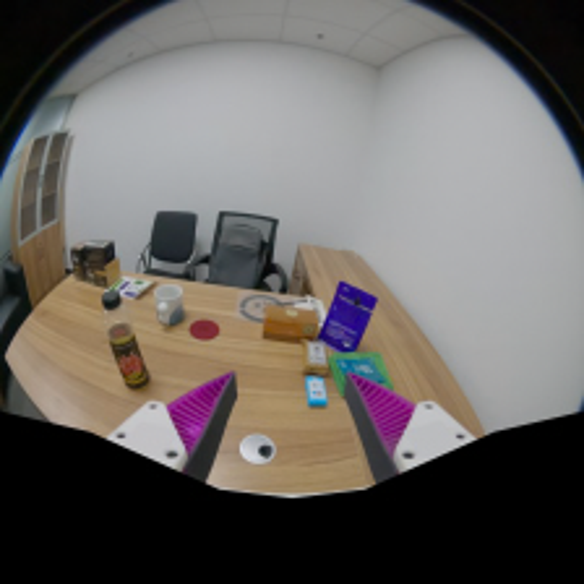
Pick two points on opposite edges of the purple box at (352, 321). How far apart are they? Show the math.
Actual size ≈ 11.4 cm
Edge pixels: (330, 312), (366, 327)
Size in pixels = √((366 − 330)² + (327 − 312)²) = 39 px
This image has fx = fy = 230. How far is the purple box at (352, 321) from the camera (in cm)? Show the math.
Distance from the camera = focal length × actual size ÷ size in pixels = 230 × 11.4 ÷ 39 = 67.2 cm
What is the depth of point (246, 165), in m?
1.561
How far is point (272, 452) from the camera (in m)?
0.349
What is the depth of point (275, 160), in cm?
157.0
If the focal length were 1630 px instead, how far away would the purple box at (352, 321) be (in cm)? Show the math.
Distance from the camera = focal length × actual size ÷ size in pixels = 1630 × 11.4 ÷ 39 = 476.5 cm
